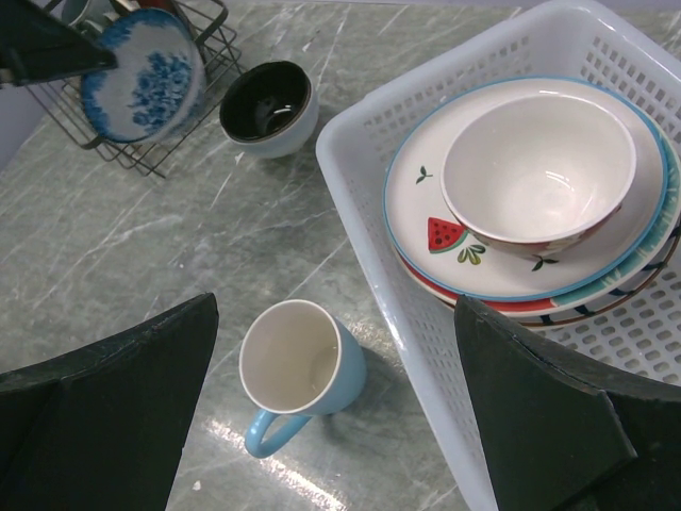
Pretend the robot grabs the blue floral bowl at x=138, y=101 and brings it to the cream bowl at x=537, y=172. Does the gripper carry it left or right in the frame?
Answer:
right
Imagine someone sliding the blue floral bowl at x=138, y=101 over to the mug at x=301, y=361. Right or left, in the image?
Answer:
right
As the image shows it, is the white perforated plastic bin at x=578, y=39 left or right of the mug?
Answer:
right
